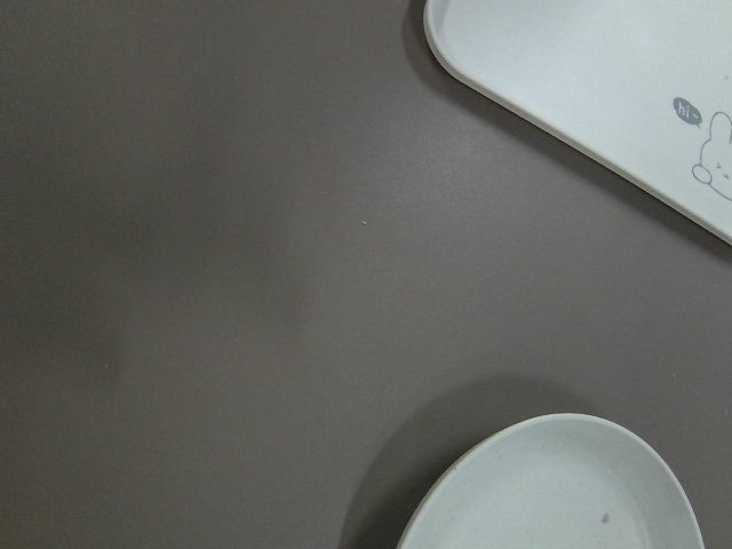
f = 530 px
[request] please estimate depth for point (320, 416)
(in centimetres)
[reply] about 25.1 cm
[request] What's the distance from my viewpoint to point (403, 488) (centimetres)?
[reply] about 26.1 cm
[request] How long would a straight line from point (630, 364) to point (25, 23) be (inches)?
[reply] about 14.2 in
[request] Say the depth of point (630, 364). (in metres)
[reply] about 0.323 m
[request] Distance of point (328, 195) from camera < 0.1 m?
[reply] no
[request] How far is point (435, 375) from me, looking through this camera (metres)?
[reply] about 0.275 m
